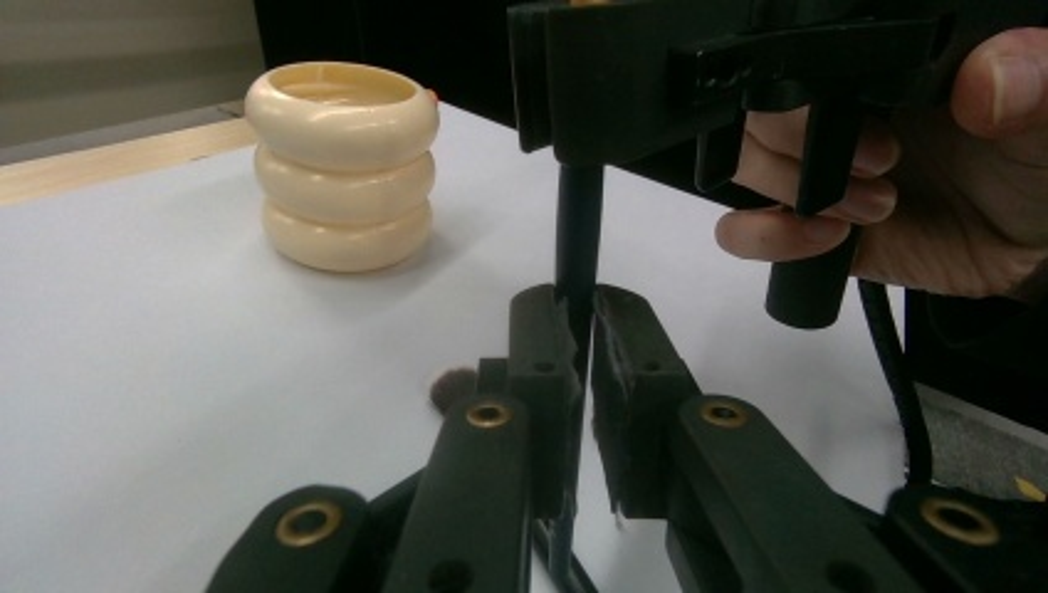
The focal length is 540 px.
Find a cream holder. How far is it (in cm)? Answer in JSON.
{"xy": [344, 117], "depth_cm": 26.6}
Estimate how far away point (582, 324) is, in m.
0.091
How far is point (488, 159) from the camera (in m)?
0.497
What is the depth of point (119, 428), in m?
0.215
